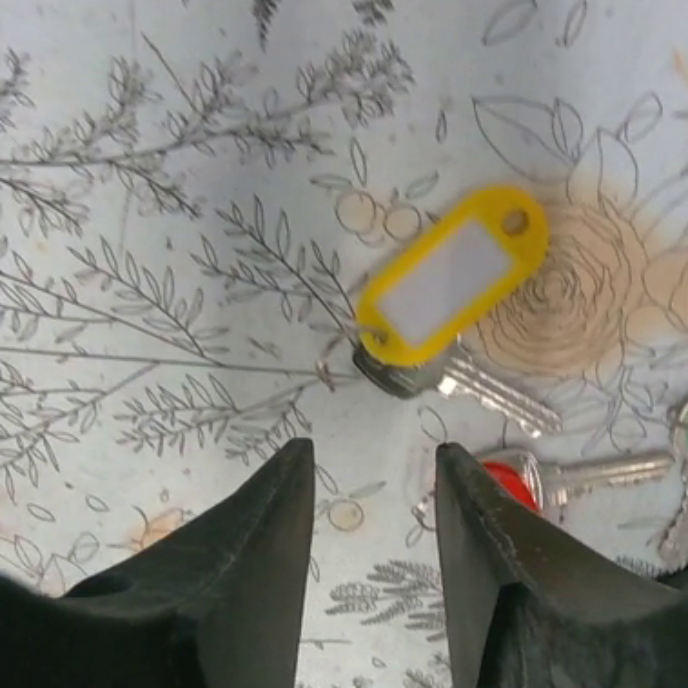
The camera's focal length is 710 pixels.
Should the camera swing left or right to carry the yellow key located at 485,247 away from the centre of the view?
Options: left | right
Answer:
left
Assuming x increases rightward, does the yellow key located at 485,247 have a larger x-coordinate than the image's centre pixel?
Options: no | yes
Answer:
yes
